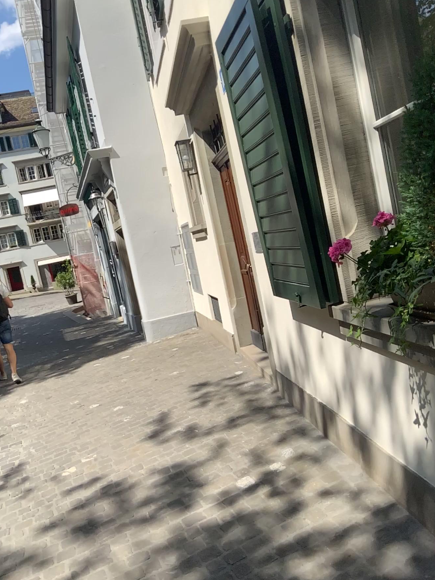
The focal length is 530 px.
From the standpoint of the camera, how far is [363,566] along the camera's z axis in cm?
197

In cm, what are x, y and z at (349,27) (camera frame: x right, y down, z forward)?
(57, -113, 228)

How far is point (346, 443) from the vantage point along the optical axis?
9.07 ft

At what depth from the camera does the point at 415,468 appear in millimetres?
2063

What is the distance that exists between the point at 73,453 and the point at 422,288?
301cm

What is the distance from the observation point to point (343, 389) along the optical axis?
2734 mm

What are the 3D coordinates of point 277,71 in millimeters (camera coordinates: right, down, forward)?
(268, -973, 2355)

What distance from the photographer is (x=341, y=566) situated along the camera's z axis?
6.54ft

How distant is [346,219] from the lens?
2.37 meters

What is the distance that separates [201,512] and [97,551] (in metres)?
0.53

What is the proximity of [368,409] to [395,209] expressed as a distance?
93 centimetres

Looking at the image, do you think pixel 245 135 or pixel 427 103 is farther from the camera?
pixel 245 135

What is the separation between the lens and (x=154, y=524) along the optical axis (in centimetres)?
264

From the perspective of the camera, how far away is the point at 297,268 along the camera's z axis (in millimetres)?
2658

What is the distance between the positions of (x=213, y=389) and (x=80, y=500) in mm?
1734

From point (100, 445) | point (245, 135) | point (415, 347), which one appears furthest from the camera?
point (100, 445)

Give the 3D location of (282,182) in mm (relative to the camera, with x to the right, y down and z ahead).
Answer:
(314, -519, 2540)

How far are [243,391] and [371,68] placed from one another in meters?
2.76

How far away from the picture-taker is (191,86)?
4.47m

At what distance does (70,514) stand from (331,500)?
149 cm

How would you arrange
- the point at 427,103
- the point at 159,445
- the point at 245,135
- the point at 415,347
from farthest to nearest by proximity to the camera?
1. the point at 159,445
2. the point at 245,135
3. the point at 415,347
4. the point at 427,103

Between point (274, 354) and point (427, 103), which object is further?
point (274, 354)

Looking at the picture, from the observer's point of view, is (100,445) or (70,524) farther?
(100,445)
